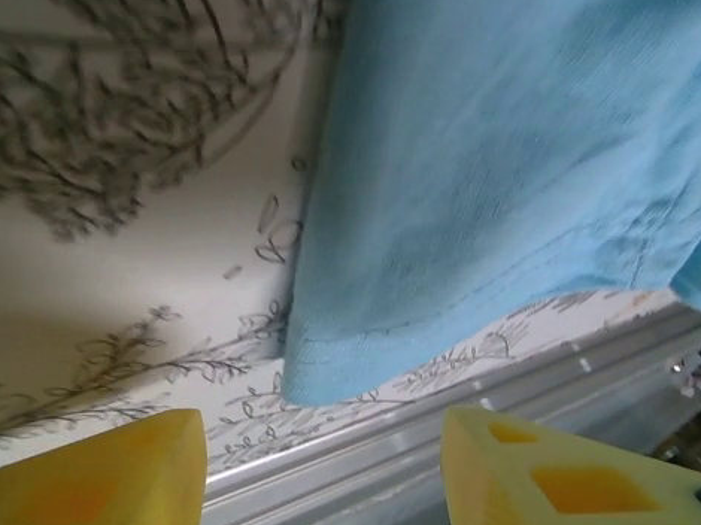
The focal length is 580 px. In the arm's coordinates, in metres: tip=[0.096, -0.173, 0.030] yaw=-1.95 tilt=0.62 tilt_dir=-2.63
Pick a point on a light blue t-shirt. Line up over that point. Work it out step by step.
Light blue t-shirt: pixel (548, 100)
Going straight down, the gripper lands at: (282, 360)
Error right in the image ≈ 0.045 m
Error up in the image ≈ 0.042 m
Image right, in the arm's axes = (cos(yaw), sin(yaw)) = (cos(-1.95), sin(-1.95)) = (-0.370, -0.929)
Image up, in the arm's axes = (-sin(yaw), cos(yaw)) = (0.929, -0.370)
Move = error right · image right + error up · image up = 0.045 · (-0.370, -0.929) + 0.042 · (0.929, -0.370) = (0.022, -0.057) m
New position = tip + move = (0.096, -0.173) + (0.022, -0.057) = (0.118, -0.230) m
Distance to move = √(0.022² + (-0.057)²) = 0.061 m
Lined up before the move (within 0.02 m)? 0.061 ≥ 0.02, so no
